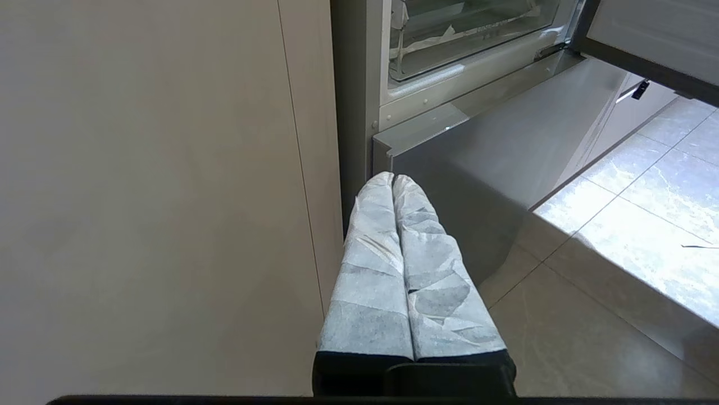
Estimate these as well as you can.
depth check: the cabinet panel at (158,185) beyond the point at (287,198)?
No

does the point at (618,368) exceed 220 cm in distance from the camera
No

